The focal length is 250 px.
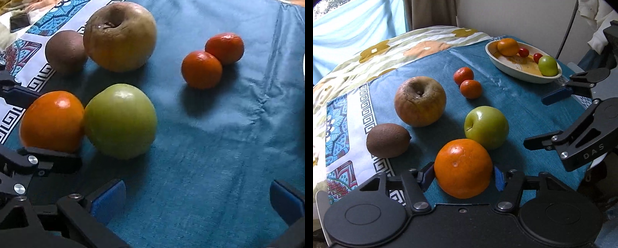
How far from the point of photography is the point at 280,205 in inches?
4.32

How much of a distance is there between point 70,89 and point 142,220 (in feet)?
0.516

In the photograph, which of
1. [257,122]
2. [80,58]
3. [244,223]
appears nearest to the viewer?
[244,223]

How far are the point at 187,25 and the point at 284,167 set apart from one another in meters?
0.208

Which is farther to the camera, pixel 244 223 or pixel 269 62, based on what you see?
pixel 269 62

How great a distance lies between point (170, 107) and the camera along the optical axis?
0.225 metres

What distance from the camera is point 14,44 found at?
0.331 meters

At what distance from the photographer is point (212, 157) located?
19.0 centimetres

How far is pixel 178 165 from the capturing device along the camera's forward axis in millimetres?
192

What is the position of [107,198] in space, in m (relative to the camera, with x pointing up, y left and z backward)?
(-0.034, 0.021, -0.111)

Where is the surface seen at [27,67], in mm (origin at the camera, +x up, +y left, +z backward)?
(73, 168, -296)

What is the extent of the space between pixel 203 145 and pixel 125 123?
67 mm

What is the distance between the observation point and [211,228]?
0.160m

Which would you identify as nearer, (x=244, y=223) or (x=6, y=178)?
(x=6, y=178)

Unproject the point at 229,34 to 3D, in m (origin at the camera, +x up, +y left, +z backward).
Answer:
(0.088, -0.073, -0.226)

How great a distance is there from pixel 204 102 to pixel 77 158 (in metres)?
0.120

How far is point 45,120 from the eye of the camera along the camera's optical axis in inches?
6.92

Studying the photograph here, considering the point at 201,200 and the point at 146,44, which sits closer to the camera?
the point at 201,200

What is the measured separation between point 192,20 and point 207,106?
5.50 inches

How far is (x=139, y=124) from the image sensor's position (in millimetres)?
173

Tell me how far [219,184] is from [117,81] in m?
0.143

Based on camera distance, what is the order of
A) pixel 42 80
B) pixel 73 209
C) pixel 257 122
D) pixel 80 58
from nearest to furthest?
1. pixel 73 209
2. pixel 257 122
3. pixel 80 58
4. pixel 42 80

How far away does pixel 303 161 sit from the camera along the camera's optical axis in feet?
0.562
